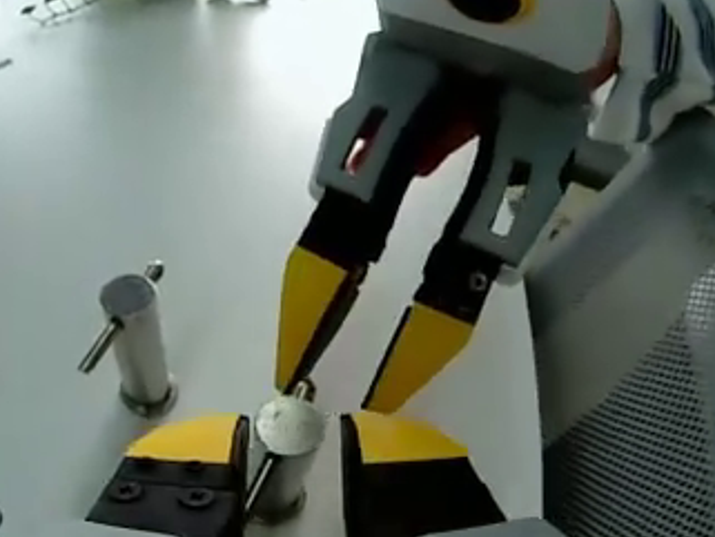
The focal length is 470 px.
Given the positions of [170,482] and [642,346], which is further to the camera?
[642,346]

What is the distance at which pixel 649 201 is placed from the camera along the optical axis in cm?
24.6

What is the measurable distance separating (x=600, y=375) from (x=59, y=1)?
967mm

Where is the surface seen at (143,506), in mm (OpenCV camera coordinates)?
(-34, 42, 68)

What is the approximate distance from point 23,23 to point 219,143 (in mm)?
534

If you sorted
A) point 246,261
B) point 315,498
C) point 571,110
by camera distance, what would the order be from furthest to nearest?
point 246,261 → point 315,498 → point 571,110

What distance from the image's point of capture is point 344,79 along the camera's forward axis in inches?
20.33

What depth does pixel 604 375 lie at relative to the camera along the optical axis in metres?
0.253

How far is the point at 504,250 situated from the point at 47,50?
0.598m

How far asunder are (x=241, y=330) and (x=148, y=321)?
0.266ft

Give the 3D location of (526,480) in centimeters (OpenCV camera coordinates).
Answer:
(8.1, 10.0, 19.7)

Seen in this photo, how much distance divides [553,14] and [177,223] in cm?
23.9

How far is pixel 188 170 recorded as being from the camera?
319 millimetres

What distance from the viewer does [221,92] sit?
43.0 cm

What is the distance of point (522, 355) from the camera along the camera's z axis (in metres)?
0.254

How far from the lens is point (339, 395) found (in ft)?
0.699

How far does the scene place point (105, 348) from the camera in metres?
0.134

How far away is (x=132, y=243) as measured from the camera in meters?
0.252

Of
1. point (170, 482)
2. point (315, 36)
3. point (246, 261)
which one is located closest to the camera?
point (170, 482)

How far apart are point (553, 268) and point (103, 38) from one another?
1.951 feet

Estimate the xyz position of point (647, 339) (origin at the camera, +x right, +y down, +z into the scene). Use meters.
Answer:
(0.170, 0.046, 0.238)

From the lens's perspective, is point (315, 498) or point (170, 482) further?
point (315, 498)

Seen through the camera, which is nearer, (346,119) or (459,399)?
(346,119)
